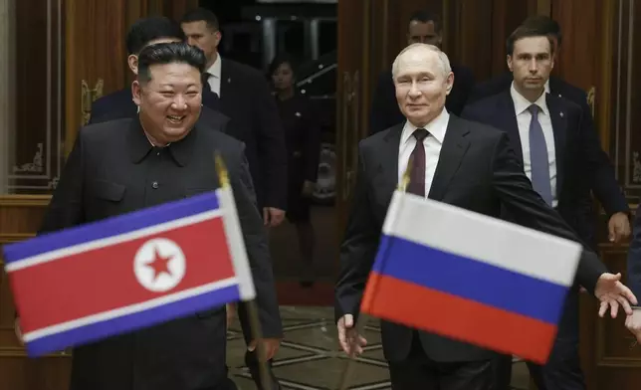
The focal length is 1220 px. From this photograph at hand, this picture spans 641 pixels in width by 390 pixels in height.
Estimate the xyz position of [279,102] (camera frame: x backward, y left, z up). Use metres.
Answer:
(-8.54, 0.29, 0.64)

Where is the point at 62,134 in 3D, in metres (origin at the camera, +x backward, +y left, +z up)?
(-5.31, 1.12, 0.26)

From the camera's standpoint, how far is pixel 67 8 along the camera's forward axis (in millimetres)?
5285

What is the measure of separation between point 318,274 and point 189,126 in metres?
5.88

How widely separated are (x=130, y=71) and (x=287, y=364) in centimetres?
177

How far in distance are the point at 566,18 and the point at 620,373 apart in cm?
156

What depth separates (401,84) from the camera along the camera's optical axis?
139 inches

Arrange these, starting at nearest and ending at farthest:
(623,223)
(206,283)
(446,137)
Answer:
(206,283)
(446,137)
(623,223)

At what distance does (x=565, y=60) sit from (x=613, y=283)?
214 cm

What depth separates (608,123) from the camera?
17.3ft

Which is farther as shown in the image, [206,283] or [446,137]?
[446,137]

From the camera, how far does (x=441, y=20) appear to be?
6.93 meters

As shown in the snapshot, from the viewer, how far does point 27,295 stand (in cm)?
286

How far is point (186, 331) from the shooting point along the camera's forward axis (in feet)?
10.2

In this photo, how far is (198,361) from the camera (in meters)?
3.12

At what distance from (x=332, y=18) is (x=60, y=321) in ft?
37.7

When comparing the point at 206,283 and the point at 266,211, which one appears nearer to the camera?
the point at 206,283

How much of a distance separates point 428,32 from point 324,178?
5.88m

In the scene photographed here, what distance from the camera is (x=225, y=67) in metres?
5.55

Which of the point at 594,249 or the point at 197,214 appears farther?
the point at 594,249

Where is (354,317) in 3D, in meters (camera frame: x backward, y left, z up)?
(-3.57, -0.10, -0.36)

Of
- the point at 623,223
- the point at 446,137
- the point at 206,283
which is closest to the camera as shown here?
the point at 206,283

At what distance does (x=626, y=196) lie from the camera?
209 inches
